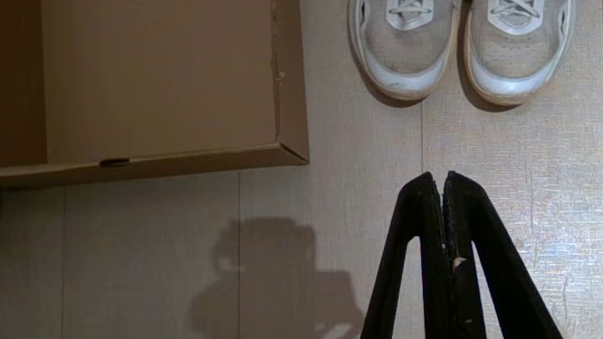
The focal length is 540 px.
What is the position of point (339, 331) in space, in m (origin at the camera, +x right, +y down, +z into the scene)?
(0.042, 0.179, 0.581)

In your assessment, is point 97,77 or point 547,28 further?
point 97,77

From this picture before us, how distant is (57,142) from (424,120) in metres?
0.425

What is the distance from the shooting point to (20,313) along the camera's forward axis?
0.667 m

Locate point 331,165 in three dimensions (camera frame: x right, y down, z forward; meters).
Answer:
(0.036, -0.004, 0.606)

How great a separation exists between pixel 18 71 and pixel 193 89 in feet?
0.611

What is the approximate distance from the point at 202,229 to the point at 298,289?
5.07 inches

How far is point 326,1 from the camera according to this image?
0.630m

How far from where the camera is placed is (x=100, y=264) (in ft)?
2.140

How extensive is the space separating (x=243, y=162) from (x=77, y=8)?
29.5 cm

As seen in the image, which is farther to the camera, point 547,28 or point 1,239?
point 1,239

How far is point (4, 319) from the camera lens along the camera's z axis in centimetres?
67.1

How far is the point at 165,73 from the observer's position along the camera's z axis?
2.172ft

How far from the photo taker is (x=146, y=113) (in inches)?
26.04

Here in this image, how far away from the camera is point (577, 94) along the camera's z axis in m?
0.551

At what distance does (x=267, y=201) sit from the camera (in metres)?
0.617

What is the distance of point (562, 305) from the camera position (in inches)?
20.80

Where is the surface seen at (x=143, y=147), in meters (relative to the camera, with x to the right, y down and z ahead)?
(-0.175, -0.024, 0.654)

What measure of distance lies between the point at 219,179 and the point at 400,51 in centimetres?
24.8

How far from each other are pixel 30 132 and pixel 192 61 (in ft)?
0.642
